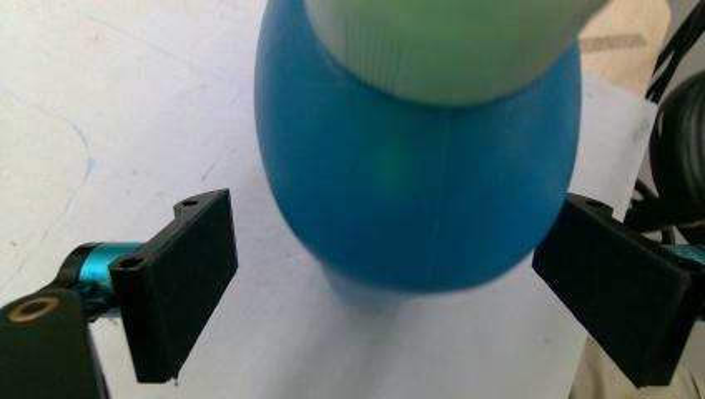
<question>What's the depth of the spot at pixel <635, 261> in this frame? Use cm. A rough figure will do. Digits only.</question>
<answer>7</answer>
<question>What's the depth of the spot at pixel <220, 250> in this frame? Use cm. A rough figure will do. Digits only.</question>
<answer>10</answer>
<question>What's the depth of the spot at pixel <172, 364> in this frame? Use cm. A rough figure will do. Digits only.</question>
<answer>7</answer>
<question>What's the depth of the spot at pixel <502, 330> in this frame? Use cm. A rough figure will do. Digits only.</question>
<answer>20</answer>
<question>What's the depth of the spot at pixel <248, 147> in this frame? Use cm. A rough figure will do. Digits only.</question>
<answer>22</answer>
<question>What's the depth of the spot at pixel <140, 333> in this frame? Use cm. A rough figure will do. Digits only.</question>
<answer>7</answer>
